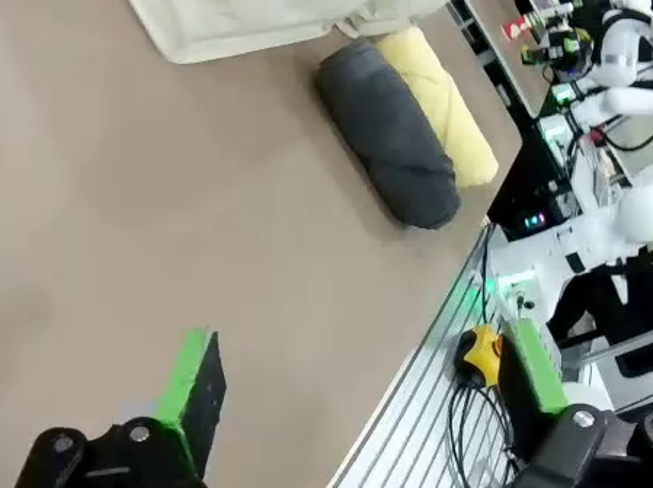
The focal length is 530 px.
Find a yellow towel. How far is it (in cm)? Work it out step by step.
Pixel: (405, 48)
Edges: (398, 32), (485, 183)
Apparent size = √((485 - 398)² + (183 - 32)²) = 174 px
Physical size ≈ 22.2 cm
Depth = focal length × physical size / apparent size = 530 × 22.2 / 174 = 67.6 cm
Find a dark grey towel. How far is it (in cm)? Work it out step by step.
Pixel: (375, 112)
Edges: (338, 51), (444, 223)
Apparent size = √((444 - 338)² + (223 - 51)²) = 202 px
Physical size ≈ 20.4 cm
Depth = focal length × physical size / apparent size = 530 × 20.4 / 202 = 53.5 cm
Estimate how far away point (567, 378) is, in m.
1.180
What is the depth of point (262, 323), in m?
0.359
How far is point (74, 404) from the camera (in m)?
0.230
